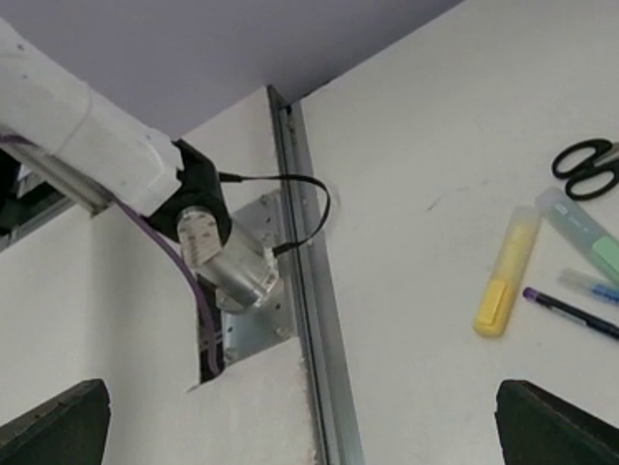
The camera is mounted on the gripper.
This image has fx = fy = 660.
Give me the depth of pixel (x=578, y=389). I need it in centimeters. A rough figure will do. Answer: Roughly 46 centimeters
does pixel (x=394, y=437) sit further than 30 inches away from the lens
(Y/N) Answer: N
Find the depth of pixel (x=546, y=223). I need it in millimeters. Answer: Roughly 548 millimeters
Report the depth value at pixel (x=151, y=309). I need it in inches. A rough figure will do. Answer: Roughly 30 inches
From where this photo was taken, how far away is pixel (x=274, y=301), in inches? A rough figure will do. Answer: Roughly 26 inches
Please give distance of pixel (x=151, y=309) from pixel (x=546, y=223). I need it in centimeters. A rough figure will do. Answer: Roughly 46 centimeters
